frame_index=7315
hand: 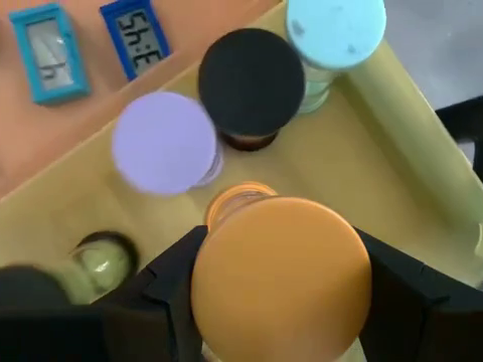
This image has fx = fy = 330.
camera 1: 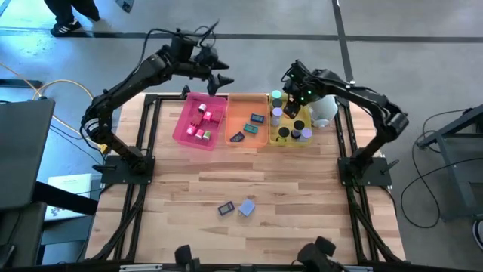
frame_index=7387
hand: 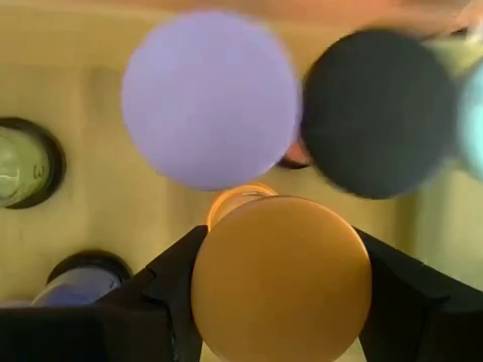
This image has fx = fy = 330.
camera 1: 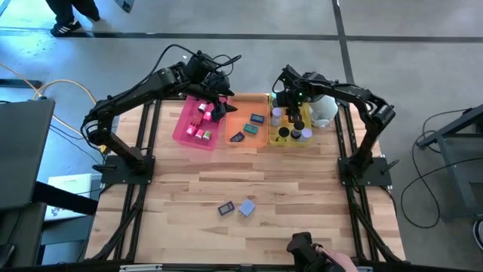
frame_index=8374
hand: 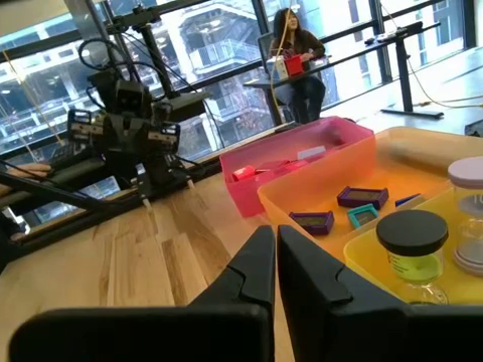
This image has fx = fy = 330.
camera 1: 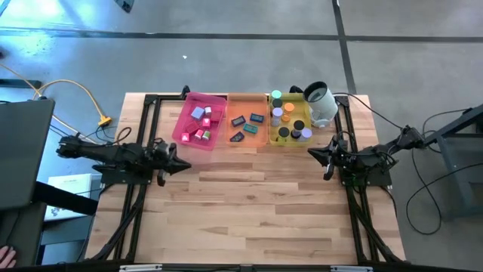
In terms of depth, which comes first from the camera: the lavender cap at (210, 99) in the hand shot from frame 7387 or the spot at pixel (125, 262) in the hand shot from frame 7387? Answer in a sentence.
Looking at the lavender cap at (210, 99) in the hand shot from frame 7387 and the spot at pixel (125, 262) in the hand shot from frame 7387, the camera sits closer to the lavender cap at (210, 99) in the hand shot from frame 7387.
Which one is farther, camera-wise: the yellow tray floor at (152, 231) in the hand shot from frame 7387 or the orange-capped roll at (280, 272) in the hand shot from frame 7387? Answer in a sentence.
Between the yellow tray floor at (152, 231) in the hand shot from frame 7387 and the orange-capped roll at (280, 272) in the hand shot from frame 7387, the greater distance from the camera belongs to the yellow tray floor.
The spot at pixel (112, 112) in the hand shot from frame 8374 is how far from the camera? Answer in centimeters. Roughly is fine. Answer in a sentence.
Seen from the camera, the spot at pixel (112, 112) in the hand shot from frame 8374 lies at a depth of 57 cm.
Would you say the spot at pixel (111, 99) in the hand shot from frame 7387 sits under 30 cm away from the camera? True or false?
True
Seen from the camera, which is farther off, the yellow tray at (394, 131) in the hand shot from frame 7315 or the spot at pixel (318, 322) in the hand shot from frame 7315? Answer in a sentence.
Between the yellow tray at (394, 131) in the hand shot from frame 7315 and the spot at pixel (318, 322) in the hand shot from frame 7315, the more distant from the lens is the yellow tray at (394, 131) in the hand shot from frame 7315.
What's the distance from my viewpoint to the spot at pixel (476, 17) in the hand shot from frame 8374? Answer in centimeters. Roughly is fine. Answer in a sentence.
The distance from the camera to the spot at pixel (476, 17) in the hand shot from frame 8374 is 387 cm.
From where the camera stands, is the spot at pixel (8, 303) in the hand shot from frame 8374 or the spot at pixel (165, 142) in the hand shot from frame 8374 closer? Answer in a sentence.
For the spot at pixel (8, 303) in the hand shot from frame 8374 versus the spot at pixel (165, 142) in the hand shot from frame 8374, closer to the camera is the spot at pixel (8, 303) in the hand shot from frame 8374.
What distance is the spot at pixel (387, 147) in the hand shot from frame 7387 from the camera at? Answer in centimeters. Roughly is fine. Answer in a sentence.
Measured from the camera, the spot at pixel (387, 147) in the hand shot from frame 7387 is 9 cm away.
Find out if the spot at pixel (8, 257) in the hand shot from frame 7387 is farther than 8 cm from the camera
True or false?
True
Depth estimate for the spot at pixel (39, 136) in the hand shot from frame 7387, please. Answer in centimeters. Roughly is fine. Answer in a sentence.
The distance from the camera to the spot at pixel (39, 136) in the hand shot from frame 7387 is 17 cm.
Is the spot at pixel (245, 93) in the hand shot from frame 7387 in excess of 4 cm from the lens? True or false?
True
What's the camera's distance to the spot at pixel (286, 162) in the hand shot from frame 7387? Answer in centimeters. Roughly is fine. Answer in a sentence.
The estimated depth of the spot at pixel (286, 162) in the hand shot from frame 7387 from the camera is 19 cm.
